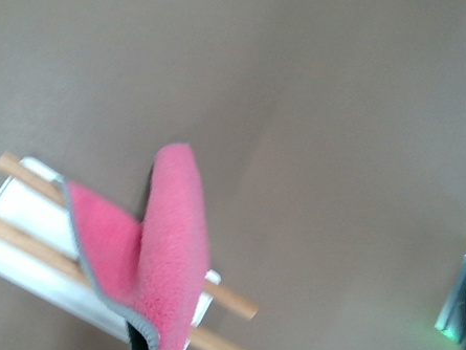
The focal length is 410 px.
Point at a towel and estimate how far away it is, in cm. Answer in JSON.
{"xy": [146, 267], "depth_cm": 23.7}
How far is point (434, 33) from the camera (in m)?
0.586
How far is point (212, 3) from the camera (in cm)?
46.5
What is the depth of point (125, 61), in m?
0.427
